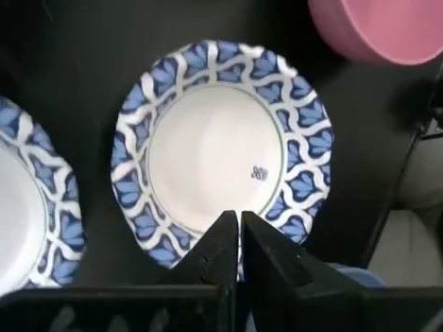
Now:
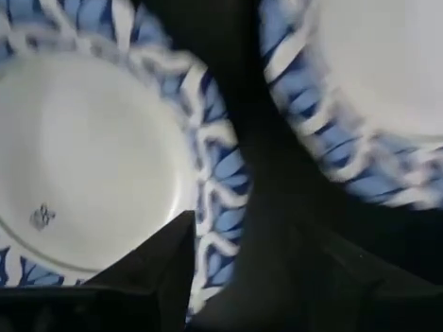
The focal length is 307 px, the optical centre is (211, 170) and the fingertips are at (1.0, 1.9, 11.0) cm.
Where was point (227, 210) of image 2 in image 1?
[65, 263]
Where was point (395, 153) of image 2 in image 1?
[178, 238]
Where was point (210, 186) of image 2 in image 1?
[56, 244]
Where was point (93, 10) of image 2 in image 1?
[5, 118]
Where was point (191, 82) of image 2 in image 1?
[59, 175]
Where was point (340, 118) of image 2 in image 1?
[148, 212]
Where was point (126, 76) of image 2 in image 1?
[8, 155]
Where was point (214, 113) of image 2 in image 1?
[71, 195]
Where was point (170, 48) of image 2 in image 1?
[51, 154]
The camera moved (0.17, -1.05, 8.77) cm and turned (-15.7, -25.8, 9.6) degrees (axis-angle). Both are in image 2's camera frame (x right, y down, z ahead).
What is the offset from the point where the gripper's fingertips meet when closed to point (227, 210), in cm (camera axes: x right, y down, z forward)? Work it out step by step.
Match in image 1: (65, 263)
Lens distortion: small
Without the rotation = (65, 263) rotated by (15.7, 25.8, -9.6) degrees = (224, 180)
Shift in y = 180 − 210 = -30 px
Pixels from centre = 180 − 170 = 10 px
Depth = (focal length × move down − pixels from centre × move ahead) / shift = (307 × (-1.05) − 10 × 8.77) / (-30) = (-322.35 − 87.7) / (-30) = -410.05 / (-30) = 13.7 cm
Right of the camera = (x − centre x) × depth / focal length = (227 − 211) × 13.7 / 307 = 0.7 cm
Down from the camera = (y − centre y) × depth / focal length = (210 − 170) × 13.7 / 307 = 1.8 cm
Offset = (right, down, depth) − fingertips = (0.7, 1.8, 13.7) − (1.0, 1.9, 11.0) = (-0.3, -0.1, 2.7) cm
Between the fingers? no
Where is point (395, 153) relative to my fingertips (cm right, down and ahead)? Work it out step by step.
Match in image 1: (178, 238)
Lens distortion: small
Without the rotation = (178, 238) rotated by (15.7, 25.8, -9.6) degrees = (325, 146)
Shift in x = 325 − 395 = -70 px
Pixels from centre = 325 − 211 = 114 px
Depth = (focal length × move right − pixels from centre × move ahead) / shift = (307 × 0.17 − 114 × 8.77) / (-70) = (52.19 − 999.78) / (-70) = -947.59 / (-70) = 13.5 cm
Right of the camera = (x − centre x) × depth / focal length = (395 − 211) × 13.5 / 307 = 8.1 cm
Down from the camera = (y − centre y) × depth / focal length = (153 − 170) × 13.5 / 307 = -0.7 cm
Offset = (right, down, depth) − fingertips = (8.1, -0.7, 13.5) − (1.0, 1.9, 11.0) = (7.1, -2.6, 2.5) cm
Between the fingers? no
